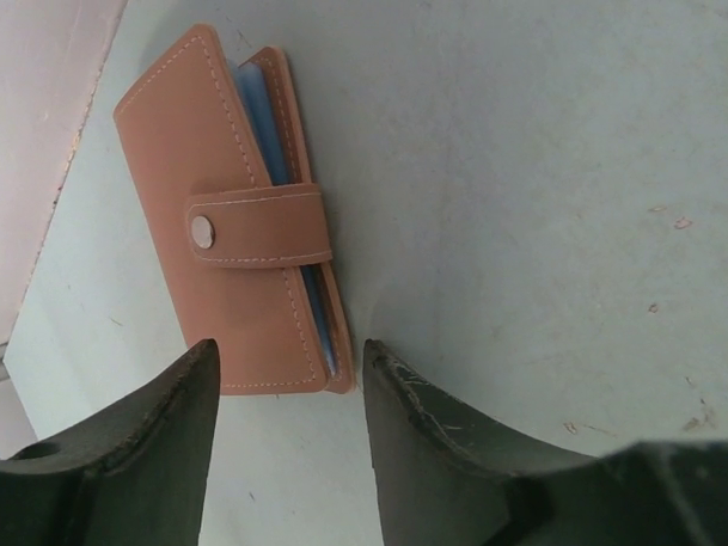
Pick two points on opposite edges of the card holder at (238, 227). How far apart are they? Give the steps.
Physical span ≈ 10.2 cm
Edges: (185, 34), (281, 392)
Span in the image = sqrt((281 - 185)^2 + (392 - 34)^2) = 371 px
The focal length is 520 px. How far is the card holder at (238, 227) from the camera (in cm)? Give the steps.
Depth = focal length * physical span / span in the image = 520 * 10.2 / 371 = 14.3 cm
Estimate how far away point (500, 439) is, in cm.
7.6
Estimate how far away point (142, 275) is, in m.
0.234
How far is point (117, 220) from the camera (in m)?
0.237
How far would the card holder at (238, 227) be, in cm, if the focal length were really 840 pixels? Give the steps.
Depth = focal length * physical span / span in the image = 840 * 10.2 / 371 = 23.1 cm
